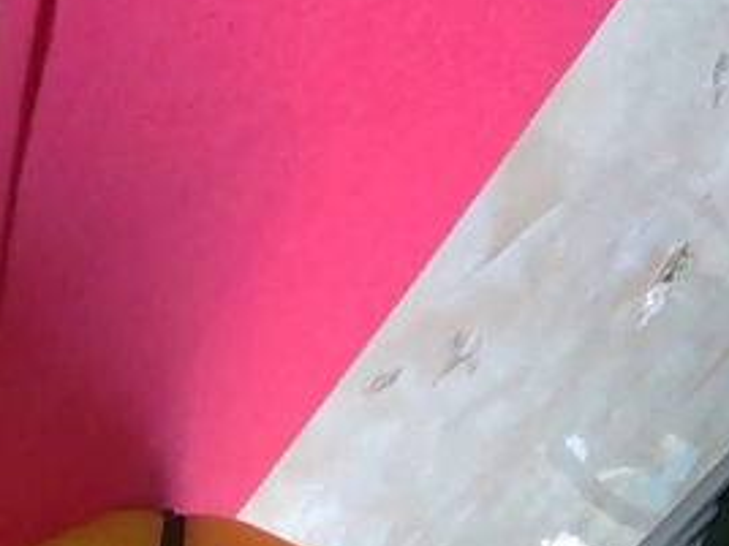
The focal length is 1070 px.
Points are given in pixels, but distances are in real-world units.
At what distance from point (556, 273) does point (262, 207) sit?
0.219 feet

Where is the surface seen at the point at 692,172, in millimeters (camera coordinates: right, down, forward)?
(46, -15, 164)

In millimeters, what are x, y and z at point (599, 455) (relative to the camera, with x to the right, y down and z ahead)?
(41, 32, 204)

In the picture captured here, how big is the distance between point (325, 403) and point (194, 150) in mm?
43

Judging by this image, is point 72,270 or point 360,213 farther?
point 360,213

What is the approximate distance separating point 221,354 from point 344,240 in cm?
1.5

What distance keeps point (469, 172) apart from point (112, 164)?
48 millimetres

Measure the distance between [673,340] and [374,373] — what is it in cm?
10.4

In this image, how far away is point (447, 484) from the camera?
14.9 cm

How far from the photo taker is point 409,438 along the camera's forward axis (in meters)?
0.131

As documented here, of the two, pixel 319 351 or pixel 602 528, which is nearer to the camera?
pixel 319 351

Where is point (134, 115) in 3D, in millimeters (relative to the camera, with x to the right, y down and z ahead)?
(-14, -10, 66)

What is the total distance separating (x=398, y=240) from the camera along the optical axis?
4.04 inches

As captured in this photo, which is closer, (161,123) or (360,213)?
(161,123)

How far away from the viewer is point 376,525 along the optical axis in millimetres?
137

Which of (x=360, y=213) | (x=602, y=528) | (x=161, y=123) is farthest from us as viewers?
(x=602, y=528)

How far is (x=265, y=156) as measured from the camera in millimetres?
79

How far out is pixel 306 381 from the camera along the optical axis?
0.337ft

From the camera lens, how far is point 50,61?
58 millimetres

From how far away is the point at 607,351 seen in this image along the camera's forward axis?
176 mm

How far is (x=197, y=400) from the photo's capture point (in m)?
0.089

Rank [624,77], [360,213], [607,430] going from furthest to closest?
1. [607,430]
2. [624,77]
3. [360,213]
